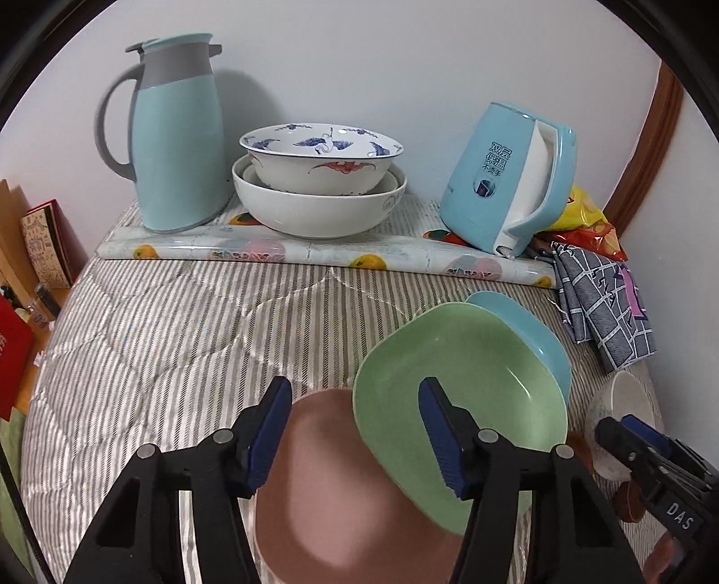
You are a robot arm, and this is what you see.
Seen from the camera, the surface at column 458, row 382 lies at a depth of 6.8 in.
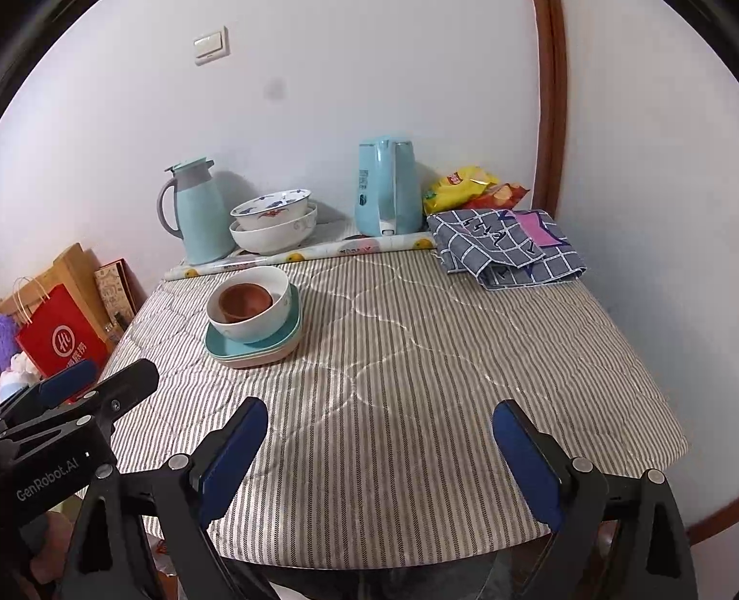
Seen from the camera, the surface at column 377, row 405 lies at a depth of 12.0 in.
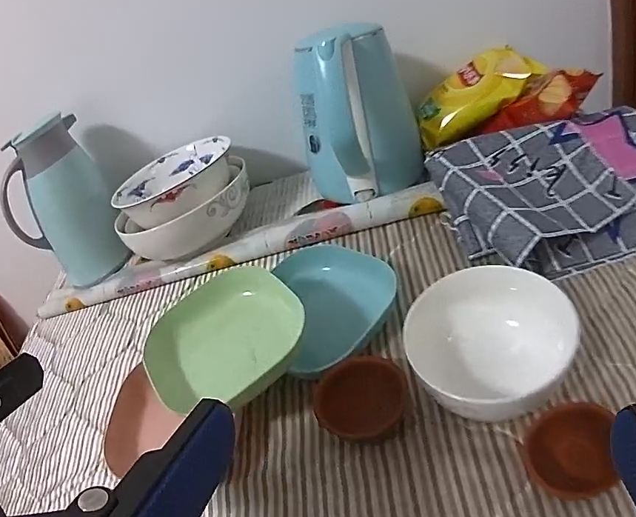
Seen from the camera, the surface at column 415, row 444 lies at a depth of 11.9 in.
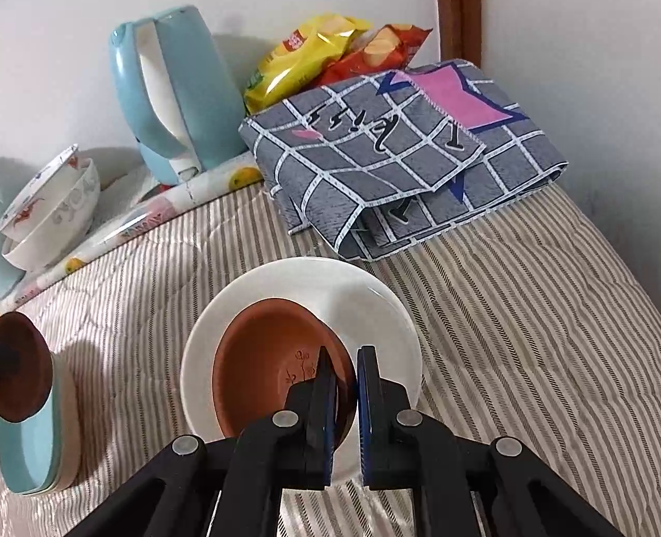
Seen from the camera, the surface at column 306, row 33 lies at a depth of 12.8 in.
